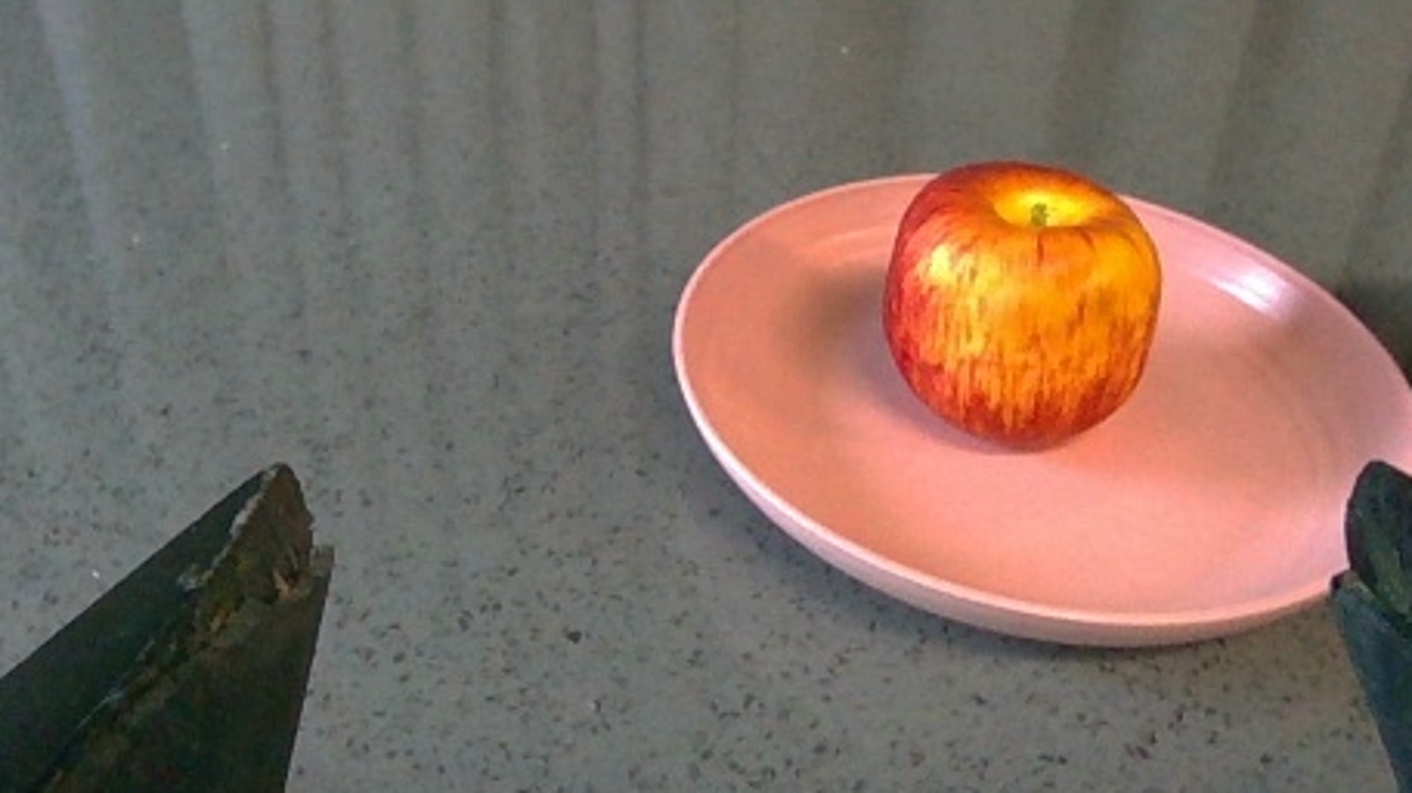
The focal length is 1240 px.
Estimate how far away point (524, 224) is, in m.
0.447
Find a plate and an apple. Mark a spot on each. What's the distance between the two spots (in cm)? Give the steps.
Plate: at (1224, 500), depth ≈ 31.6 cm
Apple: at (1023, 302), depth ≈ 30.0 cm
Difference in the image plane ≈ 7.7 cm
Depth difference = 31.6 - 30.0 = 1.6 cm
Distance = √(difference in the image plane² + depth difference²) = √(7.7² + 1.6²) = 7.9 cm
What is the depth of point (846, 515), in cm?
30.7
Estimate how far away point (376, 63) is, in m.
0.577
